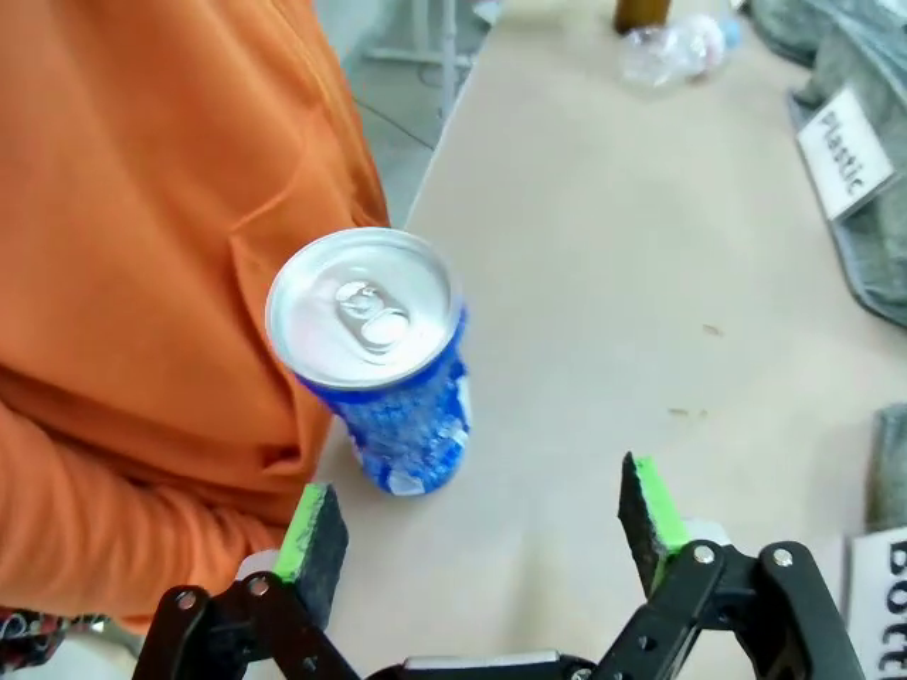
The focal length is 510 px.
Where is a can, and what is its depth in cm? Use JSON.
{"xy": [376, 361], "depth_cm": 12.5}
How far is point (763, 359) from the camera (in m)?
0.265
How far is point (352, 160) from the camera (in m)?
0.310
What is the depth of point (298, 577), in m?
0.099
